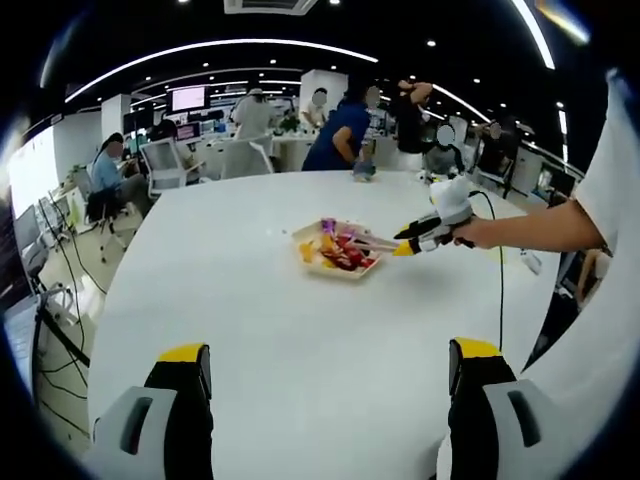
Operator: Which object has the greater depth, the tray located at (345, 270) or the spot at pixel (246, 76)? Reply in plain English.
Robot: My answer is the spot at pixel (246, 76).
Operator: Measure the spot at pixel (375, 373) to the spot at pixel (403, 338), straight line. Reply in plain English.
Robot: Looks like 0.08 m.
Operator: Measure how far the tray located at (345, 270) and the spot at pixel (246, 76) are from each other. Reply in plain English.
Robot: They're about 6.65 m apart.
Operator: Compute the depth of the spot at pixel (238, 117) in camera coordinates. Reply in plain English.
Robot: About 1.75 m.
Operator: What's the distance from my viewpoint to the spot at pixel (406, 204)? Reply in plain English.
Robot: I'd estimate 0.81 m.
